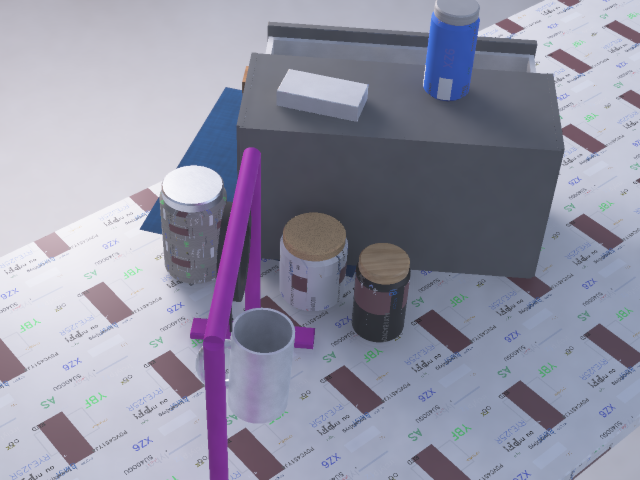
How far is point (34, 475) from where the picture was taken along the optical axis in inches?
50.12

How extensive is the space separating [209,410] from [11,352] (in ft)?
1.411

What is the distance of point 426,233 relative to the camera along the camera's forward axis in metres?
1.498

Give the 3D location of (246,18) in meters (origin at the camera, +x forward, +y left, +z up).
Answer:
(3.576, 0.237, 0.715)

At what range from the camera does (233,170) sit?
5.547 feet

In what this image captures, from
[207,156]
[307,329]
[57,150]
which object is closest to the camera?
[307,329]

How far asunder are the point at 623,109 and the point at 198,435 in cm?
95.0

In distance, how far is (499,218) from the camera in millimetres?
1471

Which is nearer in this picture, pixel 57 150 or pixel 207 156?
pixel 207 156

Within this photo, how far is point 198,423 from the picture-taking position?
133.6 cm

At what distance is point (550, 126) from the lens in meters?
1.426

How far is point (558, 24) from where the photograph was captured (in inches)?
80.20

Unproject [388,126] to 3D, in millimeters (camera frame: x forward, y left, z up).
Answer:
(1412, -87, 145)

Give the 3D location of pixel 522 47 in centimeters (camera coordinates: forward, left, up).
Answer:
(159.2, -29.1, 27.7)

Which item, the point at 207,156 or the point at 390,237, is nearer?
the point at 390,237

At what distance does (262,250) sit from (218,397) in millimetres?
491

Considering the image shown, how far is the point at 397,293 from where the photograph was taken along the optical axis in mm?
1381

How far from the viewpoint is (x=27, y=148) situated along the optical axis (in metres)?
3.043

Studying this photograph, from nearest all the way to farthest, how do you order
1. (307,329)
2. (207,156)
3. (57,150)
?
(307,329)
(207,156)
(57,150)

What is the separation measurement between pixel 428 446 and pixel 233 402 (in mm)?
256

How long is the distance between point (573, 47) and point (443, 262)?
2.134 feet

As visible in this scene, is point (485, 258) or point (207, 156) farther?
point (207, 156)

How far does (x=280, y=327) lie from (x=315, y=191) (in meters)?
0.302
